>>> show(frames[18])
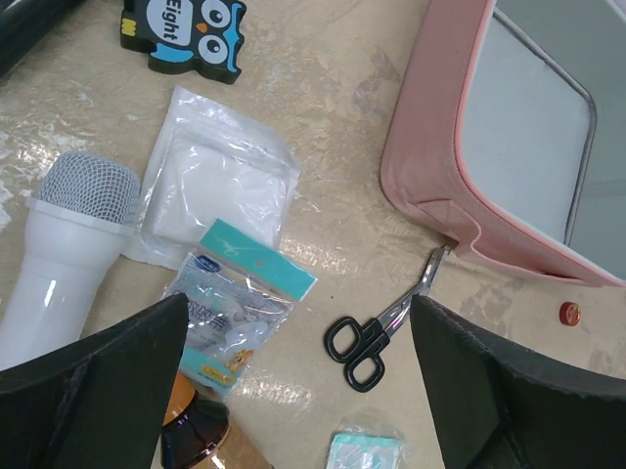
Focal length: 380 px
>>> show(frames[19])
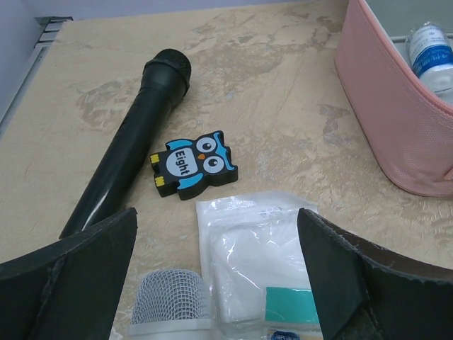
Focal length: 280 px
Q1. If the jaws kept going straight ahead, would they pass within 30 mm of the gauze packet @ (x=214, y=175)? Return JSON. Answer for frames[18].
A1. {"answer": false}

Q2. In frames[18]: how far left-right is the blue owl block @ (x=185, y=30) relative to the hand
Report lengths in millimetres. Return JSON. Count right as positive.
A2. {"right_mm": -69}

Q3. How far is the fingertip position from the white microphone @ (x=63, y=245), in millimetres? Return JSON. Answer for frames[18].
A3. {"answer_mm": 116}

